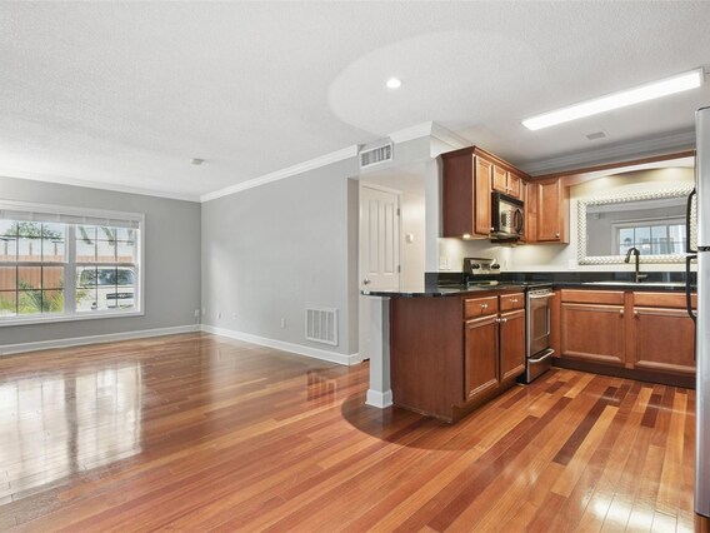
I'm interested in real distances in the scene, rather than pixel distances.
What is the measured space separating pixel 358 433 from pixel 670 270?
374 cm

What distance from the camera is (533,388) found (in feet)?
11.3

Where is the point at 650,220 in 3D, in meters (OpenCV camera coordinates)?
(3.23, -0.50, 4.09)

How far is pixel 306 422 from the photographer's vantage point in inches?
108

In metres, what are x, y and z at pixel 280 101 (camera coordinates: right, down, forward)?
(-0.61, -1.35, 3.11)

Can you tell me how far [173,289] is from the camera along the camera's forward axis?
6.73 m

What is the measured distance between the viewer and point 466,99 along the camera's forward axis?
3055 millimetres

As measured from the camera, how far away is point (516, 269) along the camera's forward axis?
505 centimetres

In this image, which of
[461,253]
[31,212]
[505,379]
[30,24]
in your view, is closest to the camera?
[30,24]

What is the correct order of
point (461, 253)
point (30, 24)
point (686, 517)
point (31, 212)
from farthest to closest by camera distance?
point (31, 212) → point (461, 253) → point (30, 24) → point (686, 517)

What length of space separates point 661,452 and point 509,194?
2.76 meters

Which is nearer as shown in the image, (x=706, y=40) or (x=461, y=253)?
(x=706, y=40)

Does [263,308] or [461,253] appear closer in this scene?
[461,253]

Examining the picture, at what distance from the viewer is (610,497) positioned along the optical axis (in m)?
1.80

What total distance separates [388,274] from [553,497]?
3.37 metres

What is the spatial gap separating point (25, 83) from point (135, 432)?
263 cm

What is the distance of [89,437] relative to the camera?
2.55m

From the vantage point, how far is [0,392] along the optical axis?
350cm

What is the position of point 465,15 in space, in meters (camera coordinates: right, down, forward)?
(0.60, -1.36, 2.05)

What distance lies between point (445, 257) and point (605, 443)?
80.6 inches

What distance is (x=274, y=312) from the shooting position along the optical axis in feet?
18.0

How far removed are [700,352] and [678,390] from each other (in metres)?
2.28

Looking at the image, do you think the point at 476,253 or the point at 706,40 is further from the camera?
the point at 476,253
